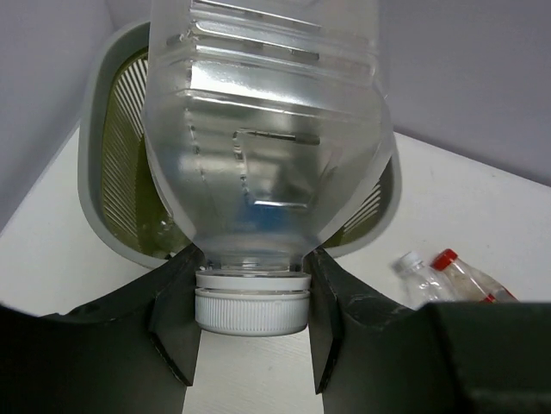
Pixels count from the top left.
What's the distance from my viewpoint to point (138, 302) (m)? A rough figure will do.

Estimated at 0.08 meters.

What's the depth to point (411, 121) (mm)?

About 648 millimeters from the camera.

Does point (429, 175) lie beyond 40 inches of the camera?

No

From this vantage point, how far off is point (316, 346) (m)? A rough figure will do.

The depth is 0.11 meters.

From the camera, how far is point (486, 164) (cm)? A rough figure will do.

It's about 68 centimeters away.

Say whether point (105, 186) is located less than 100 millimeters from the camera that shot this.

No

